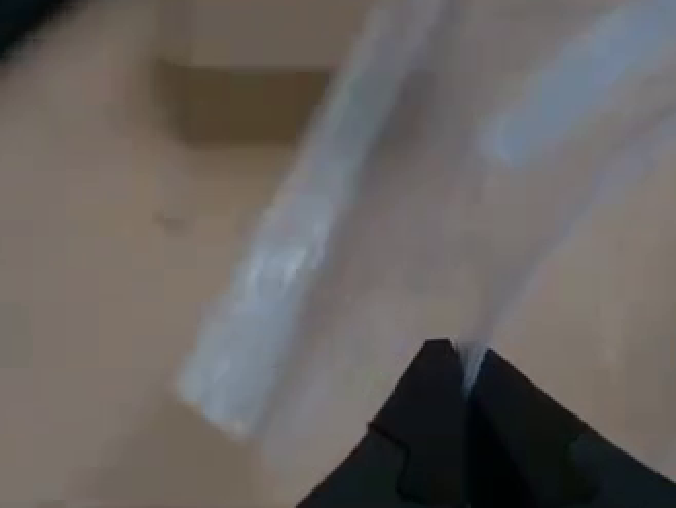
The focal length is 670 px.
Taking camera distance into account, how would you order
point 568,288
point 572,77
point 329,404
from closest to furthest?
point 329,404, point 568,288, point 572,77

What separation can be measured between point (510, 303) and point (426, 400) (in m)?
0.18

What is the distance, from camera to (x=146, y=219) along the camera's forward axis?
0.805ft

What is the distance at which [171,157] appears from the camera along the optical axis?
254 mm

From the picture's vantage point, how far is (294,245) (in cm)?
24.7

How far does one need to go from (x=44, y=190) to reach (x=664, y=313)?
239 millimetres

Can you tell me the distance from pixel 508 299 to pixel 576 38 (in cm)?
13.0

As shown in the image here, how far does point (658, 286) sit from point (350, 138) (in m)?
0.14

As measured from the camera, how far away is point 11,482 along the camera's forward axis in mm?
212

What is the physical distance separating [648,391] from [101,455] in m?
0.19

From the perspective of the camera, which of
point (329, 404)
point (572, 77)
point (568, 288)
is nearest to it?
point (329, 404)

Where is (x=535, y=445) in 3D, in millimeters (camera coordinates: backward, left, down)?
(-67, -21, 20)

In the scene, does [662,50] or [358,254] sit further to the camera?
[662,50]

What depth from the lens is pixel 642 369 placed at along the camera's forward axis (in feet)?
0.81

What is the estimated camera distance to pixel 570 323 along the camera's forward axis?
0.816 feet

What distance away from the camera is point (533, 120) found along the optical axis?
275 mm

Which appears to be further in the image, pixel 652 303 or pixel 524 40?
pixel 524 40

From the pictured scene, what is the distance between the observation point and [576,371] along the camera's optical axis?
24.2 cm

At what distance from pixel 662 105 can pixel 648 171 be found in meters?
0.04

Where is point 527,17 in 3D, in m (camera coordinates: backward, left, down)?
(-0.293, -0.086, -0.107)

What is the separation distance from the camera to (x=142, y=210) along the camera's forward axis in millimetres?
246

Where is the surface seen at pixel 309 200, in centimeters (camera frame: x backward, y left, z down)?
(-25.3, 1.0, -2.0)

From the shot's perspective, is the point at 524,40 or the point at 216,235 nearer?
the point at 216,235
